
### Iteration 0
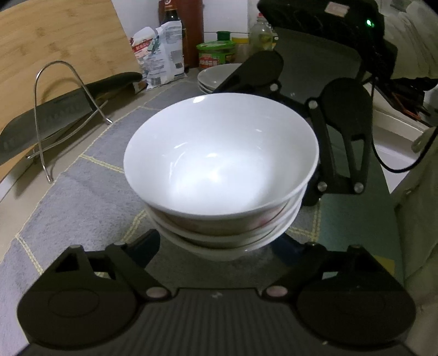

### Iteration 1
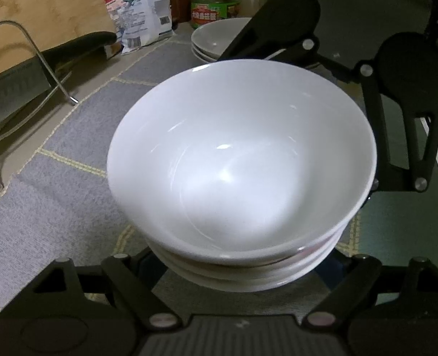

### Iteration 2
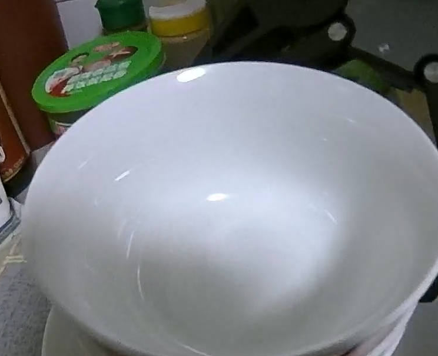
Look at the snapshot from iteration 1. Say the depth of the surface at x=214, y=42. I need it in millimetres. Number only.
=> 346
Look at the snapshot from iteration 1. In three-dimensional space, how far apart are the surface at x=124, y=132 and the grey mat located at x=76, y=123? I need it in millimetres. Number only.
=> 219
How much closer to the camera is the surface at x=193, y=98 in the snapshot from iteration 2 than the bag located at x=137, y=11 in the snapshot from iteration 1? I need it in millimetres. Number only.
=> 243
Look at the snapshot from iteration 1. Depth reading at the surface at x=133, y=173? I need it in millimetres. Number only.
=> 103
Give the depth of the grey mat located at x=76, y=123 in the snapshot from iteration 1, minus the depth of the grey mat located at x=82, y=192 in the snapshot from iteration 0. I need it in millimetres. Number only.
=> 77
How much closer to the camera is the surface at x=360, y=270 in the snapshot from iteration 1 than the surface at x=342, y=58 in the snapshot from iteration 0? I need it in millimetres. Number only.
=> 34
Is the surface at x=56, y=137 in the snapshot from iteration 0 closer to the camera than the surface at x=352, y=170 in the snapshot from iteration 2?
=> No
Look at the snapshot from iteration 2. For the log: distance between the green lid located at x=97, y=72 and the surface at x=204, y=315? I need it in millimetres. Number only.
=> 232
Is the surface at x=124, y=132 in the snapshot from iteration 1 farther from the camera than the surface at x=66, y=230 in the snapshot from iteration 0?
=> No
